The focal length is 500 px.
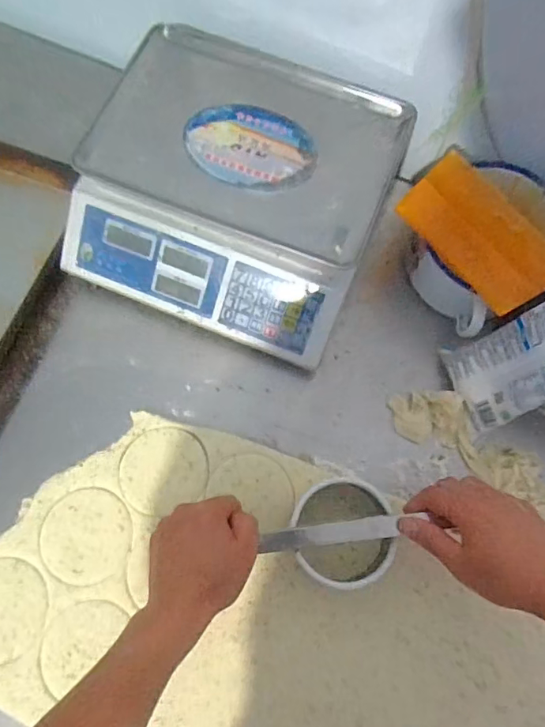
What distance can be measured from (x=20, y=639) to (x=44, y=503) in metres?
0.135

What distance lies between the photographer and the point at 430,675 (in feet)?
1.714

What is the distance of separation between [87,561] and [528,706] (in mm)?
480

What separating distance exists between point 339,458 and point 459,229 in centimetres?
29.6

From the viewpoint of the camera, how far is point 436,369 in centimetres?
62.5

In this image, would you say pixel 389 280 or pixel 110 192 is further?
pixel 389 280

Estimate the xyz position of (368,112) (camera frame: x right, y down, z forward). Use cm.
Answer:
(11.1, -29.0, 58.3)

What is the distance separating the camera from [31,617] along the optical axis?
0.525 meters

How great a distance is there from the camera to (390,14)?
2.040 feet

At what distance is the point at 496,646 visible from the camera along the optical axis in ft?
1.727

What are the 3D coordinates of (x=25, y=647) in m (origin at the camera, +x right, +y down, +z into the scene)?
(-0.254, 0.293, 0.520)

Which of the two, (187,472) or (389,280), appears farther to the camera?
(389,280)

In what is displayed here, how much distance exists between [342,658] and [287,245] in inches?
17.29

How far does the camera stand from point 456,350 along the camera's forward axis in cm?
60.4

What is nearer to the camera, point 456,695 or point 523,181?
point 456,695

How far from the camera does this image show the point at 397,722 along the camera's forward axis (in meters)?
0.511

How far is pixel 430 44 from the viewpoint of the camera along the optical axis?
60.6 centimetres

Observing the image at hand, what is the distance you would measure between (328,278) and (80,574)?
0.412 metres

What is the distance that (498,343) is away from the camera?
1.818ft

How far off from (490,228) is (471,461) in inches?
10.50

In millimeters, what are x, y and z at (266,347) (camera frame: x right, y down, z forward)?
(-7, -19, 586)
